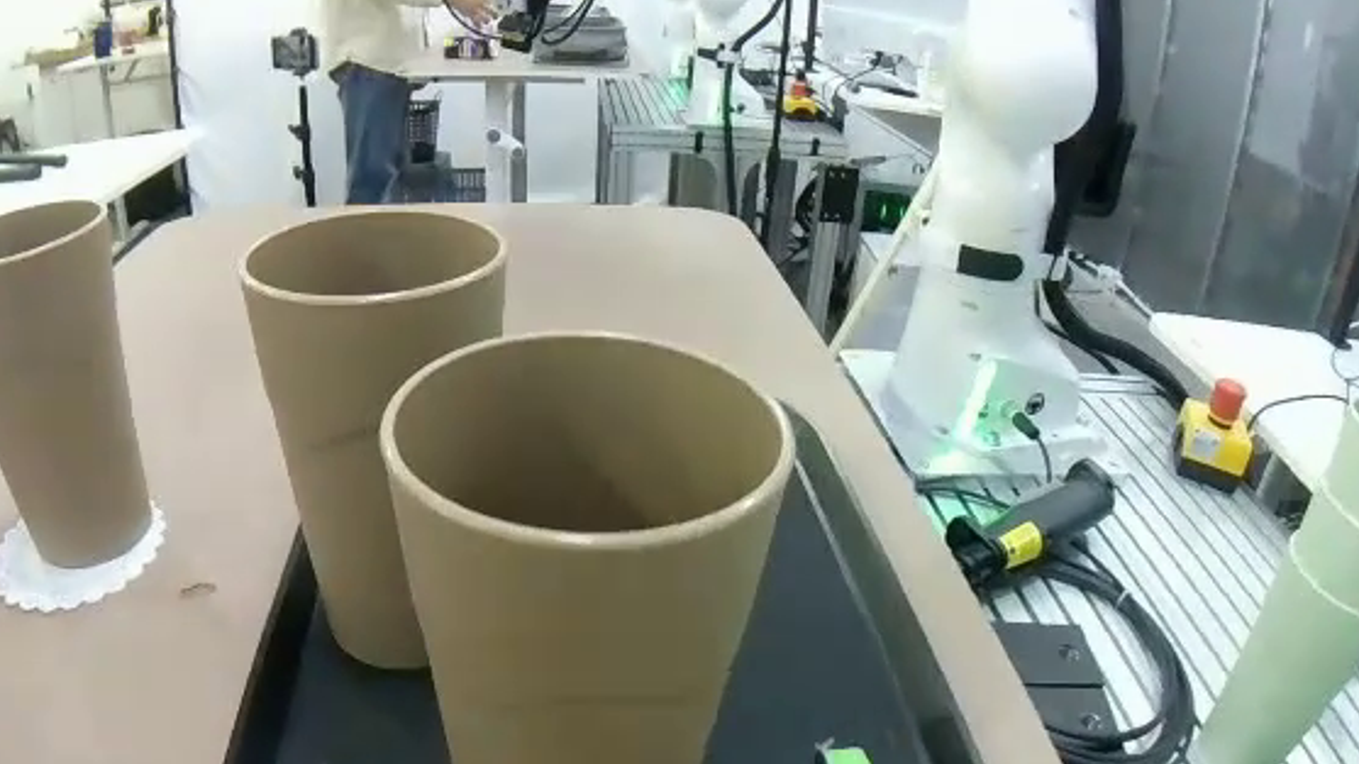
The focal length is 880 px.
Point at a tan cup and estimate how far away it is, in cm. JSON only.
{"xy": [586, 482], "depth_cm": 23.7}
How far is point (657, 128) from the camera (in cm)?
196.1
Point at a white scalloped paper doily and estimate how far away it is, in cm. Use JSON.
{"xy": [28, 584], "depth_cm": 36.3}
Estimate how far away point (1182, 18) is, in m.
2.66
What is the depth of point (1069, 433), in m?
0.75
